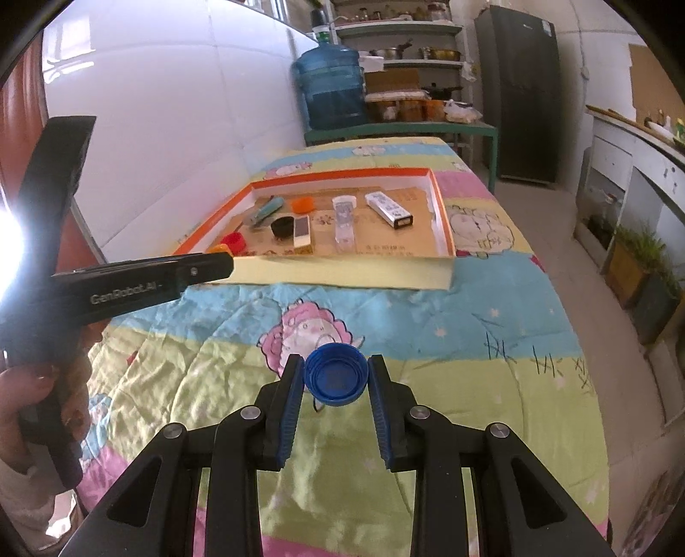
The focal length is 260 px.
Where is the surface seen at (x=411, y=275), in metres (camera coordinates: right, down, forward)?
(0.058, -0.014, 0.202)

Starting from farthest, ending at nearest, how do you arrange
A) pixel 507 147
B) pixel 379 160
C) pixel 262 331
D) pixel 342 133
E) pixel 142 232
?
pixel 507 147, pixel 342 133, pixel 379 160, pixel 142 232, pixel 262 331

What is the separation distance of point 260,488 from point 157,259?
0.14 m

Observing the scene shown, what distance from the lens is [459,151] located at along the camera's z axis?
1788 mm

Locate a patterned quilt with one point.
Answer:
[385,309]

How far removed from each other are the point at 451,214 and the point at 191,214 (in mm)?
436

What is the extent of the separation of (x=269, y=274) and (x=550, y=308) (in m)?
0.25

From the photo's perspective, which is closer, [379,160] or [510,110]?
[379,160]

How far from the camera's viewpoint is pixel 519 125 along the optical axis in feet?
4.27

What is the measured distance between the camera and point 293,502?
108 mm

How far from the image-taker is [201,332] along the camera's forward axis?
214 millimetres

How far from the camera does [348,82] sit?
835mm

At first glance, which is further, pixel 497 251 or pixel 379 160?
pixel 379 160

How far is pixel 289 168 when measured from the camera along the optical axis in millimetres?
578

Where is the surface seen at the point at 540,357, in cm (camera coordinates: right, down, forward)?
(14.3, 4.5, 14.2)

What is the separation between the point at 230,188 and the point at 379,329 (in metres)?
0.52

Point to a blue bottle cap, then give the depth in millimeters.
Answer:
(336, 375), 124 millimeters

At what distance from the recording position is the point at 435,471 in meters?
0.05

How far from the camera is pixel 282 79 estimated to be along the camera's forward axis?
0.72 metres

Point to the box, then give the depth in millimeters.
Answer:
(445, 223), 225 millimeters
